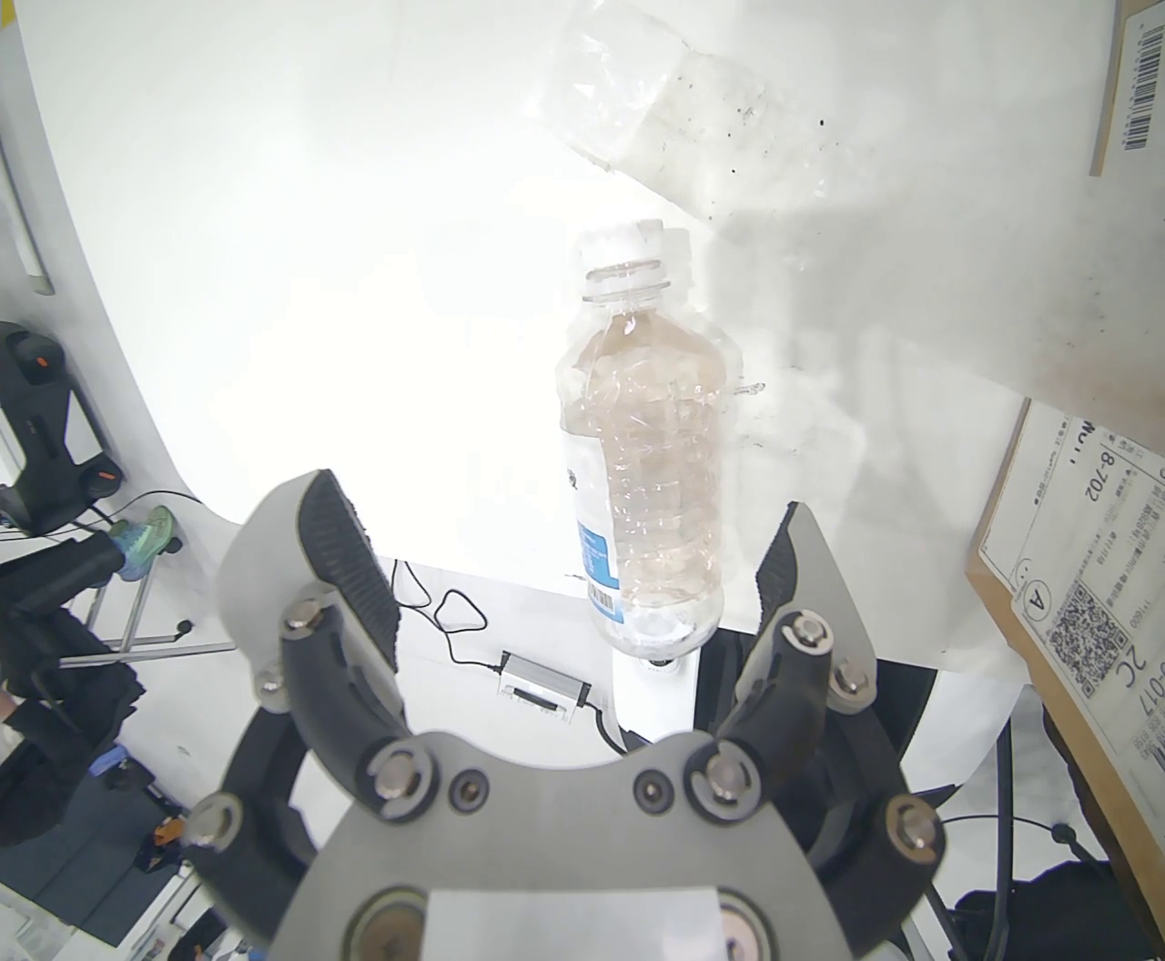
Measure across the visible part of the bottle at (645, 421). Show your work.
Actual size ≈ 18.8 cm
Opposite edges: (626, 225), (670, 659)
Size in pixels = √((670 - 626)² + (659 - 225)²) = 436 px
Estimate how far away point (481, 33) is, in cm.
15.5
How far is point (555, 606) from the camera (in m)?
1.211
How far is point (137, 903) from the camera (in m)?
2.835
